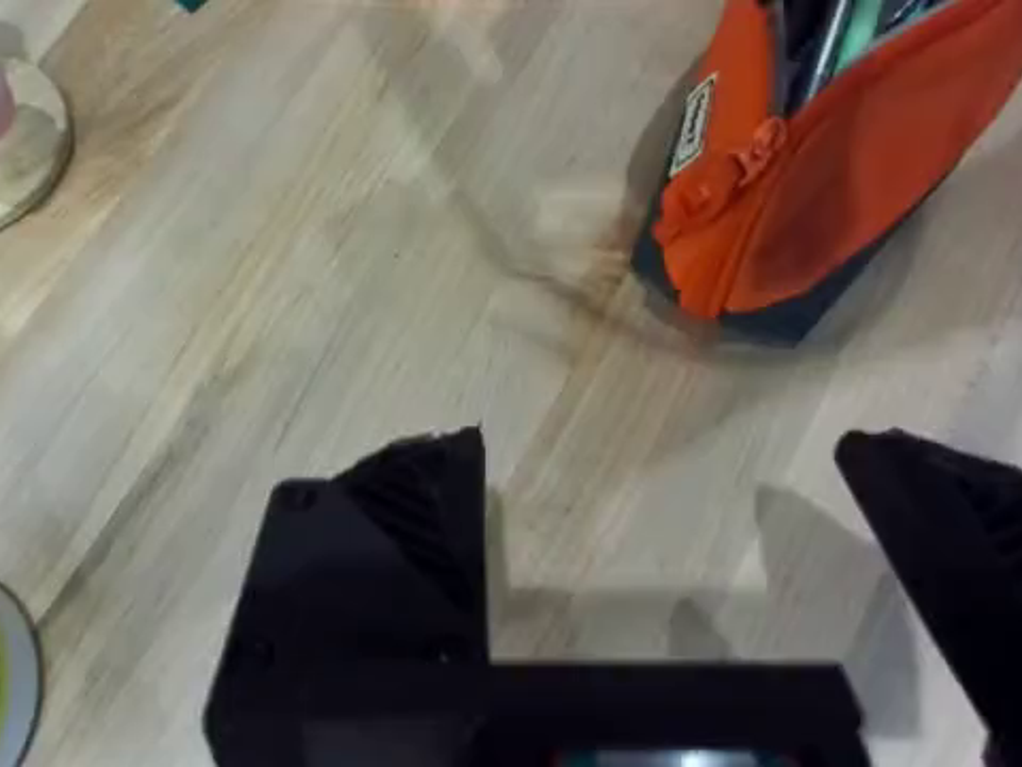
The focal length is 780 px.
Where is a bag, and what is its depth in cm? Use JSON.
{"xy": [788, 192], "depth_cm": 25.1}
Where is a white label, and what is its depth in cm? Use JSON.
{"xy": [695, 113], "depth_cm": 29.5}
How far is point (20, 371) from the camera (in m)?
0.345
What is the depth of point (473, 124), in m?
0.357
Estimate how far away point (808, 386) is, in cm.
30.4
